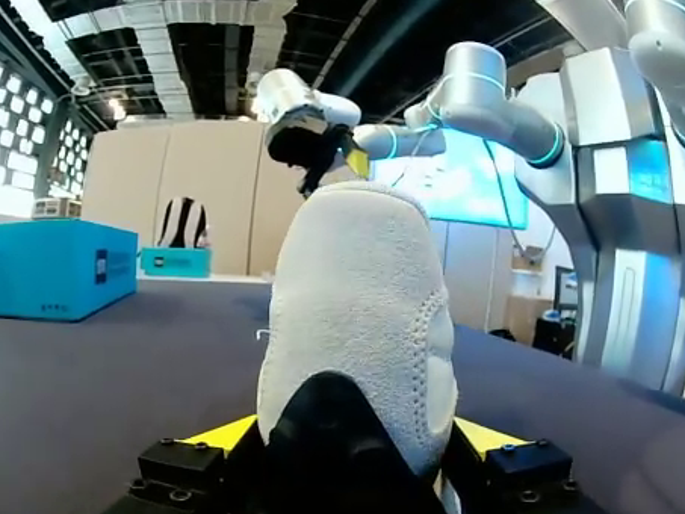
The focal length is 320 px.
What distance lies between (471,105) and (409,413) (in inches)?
22.03

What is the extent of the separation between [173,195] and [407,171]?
5.619 feet

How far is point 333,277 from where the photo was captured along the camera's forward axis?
81 mm

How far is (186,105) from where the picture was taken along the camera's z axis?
4.722 m

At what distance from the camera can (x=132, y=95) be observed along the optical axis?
14.650 feet

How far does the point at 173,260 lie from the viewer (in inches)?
62.09

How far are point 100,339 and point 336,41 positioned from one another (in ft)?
17.369

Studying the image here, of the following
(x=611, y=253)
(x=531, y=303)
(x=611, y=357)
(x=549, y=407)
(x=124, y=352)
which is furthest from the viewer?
(x=531, y=303)

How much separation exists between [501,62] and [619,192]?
12.64 inches

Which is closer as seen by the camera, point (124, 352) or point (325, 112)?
point (124, 352)

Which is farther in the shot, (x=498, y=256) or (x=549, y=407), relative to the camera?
(x=498, y=256)

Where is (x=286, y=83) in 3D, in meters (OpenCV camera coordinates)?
(-0.108, -0.333, 0.541)

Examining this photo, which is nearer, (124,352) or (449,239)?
(124,352)

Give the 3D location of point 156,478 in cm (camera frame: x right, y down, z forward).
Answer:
(-4.7, 5.2, 5.4)

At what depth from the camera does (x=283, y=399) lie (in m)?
0.076

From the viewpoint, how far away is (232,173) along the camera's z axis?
2.251m

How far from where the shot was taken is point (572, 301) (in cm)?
214.3

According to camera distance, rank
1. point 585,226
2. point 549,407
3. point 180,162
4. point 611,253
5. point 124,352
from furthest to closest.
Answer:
point 180,162, point 585,226, point 611,253, point 124,352, point 549,407

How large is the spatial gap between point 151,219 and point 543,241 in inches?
141.26

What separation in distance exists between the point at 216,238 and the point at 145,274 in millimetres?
762

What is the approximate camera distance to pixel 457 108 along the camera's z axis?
0.499 meters

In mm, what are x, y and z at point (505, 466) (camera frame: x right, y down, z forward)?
(39, 48, 56)

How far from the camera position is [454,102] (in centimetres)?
50.1
